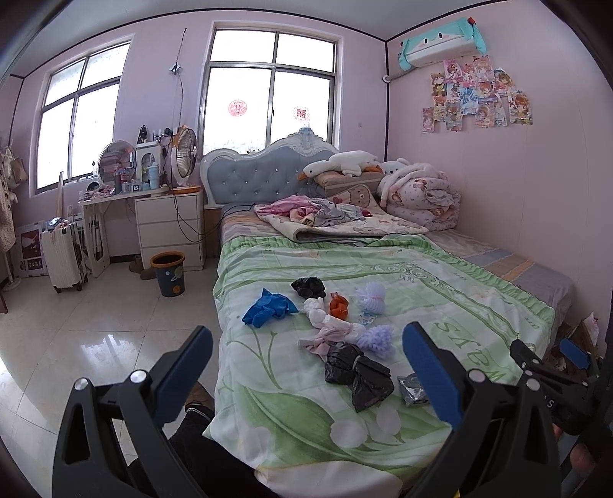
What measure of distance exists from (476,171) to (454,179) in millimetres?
252

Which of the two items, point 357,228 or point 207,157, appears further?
point 207,157

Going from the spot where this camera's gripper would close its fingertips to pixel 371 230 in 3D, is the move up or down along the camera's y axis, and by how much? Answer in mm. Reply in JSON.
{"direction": "up", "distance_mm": 194}

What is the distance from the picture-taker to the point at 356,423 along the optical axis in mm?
261

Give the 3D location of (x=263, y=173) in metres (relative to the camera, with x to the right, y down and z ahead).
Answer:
(-0.409, -0.822, 2.084)

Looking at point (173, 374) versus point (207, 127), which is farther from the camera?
point (207, 127)

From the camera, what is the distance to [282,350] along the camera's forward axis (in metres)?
0.39

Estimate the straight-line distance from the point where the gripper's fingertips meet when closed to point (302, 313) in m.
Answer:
0.39

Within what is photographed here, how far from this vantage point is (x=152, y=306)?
1.38m

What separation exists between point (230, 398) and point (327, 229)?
92.2 cm

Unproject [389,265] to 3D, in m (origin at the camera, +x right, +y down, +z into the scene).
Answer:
(0.313, 0.017, 0.854)

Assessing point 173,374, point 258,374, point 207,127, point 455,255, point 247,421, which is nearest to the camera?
point 173,374

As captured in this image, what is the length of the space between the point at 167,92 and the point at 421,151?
2.63 meters

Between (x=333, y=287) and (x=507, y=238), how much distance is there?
61.95 inches

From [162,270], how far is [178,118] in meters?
1.48

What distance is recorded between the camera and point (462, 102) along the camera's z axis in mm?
1365

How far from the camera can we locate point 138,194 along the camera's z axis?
152.9cm

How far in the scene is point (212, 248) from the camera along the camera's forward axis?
7.084 ft

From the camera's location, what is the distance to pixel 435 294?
637 mm

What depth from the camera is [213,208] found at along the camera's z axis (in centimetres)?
202.0

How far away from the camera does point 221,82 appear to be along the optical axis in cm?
182.8

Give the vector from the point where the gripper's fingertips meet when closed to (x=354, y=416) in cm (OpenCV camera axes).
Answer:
(6.7, 18.1, 14.0)

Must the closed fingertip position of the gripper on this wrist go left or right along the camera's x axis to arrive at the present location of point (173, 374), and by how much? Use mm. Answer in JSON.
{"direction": "left", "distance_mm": 50}

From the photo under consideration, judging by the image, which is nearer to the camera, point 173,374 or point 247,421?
point 173,374

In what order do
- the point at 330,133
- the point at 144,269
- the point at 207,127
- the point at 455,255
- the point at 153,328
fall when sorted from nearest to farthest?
1. the point at 455,255
2. the point at 153,328
3. the point at 144,269
4. the point at 207,127
5. the point at 330,133

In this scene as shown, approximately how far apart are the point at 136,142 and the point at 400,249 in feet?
7.77

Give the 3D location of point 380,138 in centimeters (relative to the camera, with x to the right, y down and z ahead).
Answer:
(88.5, -148.2, 247.5)
